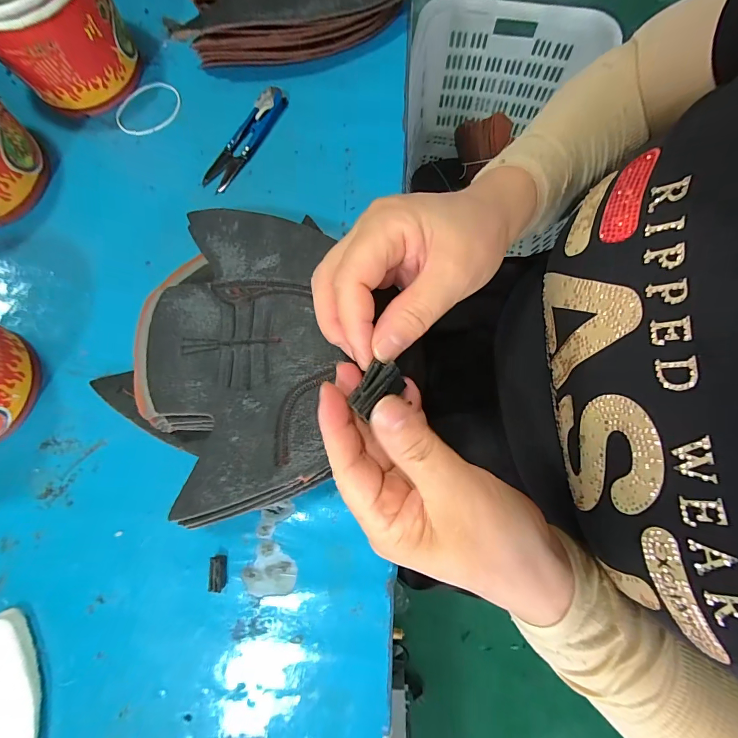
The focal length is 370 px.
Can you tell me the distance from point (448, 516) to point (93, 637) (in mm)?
261

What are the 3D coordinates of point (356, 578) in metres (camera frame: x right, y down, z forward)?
(-0.008, 0.139, 0.245)

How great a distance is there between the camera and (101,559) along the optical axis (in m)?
0.25

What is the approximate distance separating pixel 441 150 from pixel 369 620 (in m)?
1.32

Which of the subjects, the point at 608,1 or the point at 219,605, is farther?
the point at 608,1

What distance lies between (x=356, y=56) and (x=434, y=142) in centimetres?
100.8

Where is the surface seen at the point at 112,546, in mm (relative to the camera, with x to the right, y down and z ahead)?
(-178, 122, 255)

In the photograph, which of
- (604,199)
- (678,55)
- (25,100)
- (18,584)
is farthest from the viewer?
(25,100)

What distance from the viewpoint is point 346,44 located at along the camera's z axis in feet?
1.08

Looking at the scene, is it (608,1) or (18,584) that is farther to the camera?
(608,1)

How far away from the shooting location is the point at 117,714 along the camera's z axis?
0.768 feet

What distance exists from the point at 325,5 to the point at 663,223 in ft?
1.03

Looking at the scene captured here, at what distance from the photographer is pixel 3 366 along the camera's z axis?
25.0 cm

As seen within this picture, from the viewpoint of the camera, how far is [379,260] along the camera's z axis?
0.562 feet

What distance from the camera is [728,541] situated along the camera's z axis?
0.462 ft

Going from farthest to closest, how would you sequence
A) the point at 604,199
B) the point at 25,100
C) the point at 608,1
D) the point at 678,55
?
the point at 608,1
the point at 25,100
the point at 678,55
the point at 604,199

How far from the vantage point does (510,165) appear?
21.4cm

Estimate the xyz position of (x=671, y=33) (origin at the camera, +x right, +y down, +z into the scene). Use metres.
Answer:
(0.195, -0.216, 0.237)

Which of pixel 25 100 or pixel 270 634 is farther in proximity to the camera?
pixel 25 100

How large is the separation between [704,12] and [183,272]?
383 millimetres

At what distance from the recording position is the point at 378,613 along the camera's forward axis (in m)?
0.24

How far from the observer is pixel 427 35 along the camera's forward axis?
0.93m

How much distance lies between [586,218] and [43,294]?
1.287 ft
